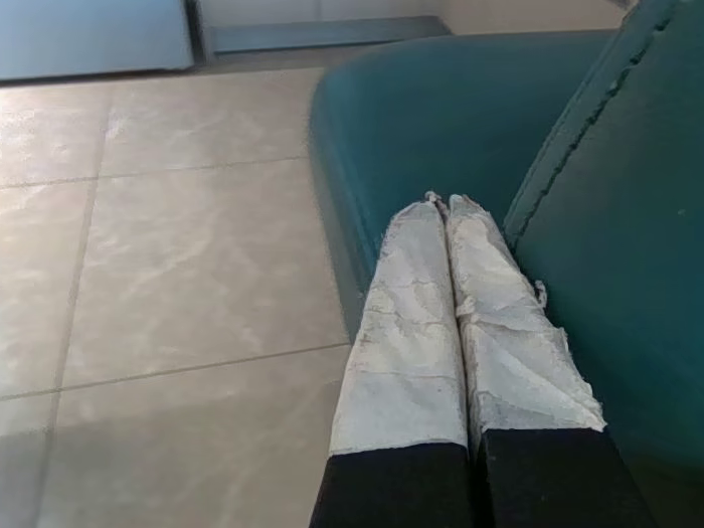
Input: What's the distance from my viewpoint to the spot at pixel (447, 2)?
(A) 1.0m
(B) 1.6m
(C) 3.6m
(D) 2.4m
Output: (B)
Input: Please report the distance between the lens and the spot at pixel (28, 191).
(A) 1.4m
(B) 0.7m
Output: (A)
Input: Judging from the image, how far is the spot at pixel (534, 15) from the spot at pixel (20, 343)?
(A) 0.6m
(B) 1.0m
Output: (B)
Input: Along the viewing direction, how far away is the spot at pixel (12, 361)?
(A) 2.2m
(B) 4.9m
(C) 1.0m
Output: (C)
